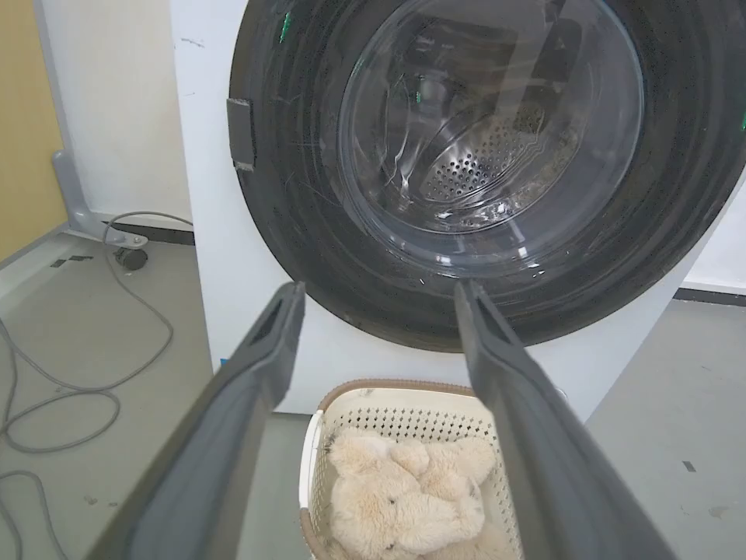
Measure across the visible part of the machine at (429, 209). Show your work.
Real span ≈ 56.6 cm
Edge pixels: (193, 209), (722, 209)
Apparent span = 722 − 193 = 529 px
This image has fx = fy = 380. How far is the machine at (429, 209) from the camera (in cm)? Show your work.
Distance from the camera = focal length × real span / apparent span = 380 × 56.6 / 529 = 40.7 cm
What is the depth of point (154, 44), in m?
0.795
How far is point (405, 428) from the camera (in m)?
0.564
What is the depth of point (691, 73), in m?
0.337
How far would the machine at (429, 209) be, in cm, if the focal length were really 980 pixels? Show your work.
Distance from the camera = focal length × real span / apparent span = 980 × 56.6 / 529 = 104.9 cm
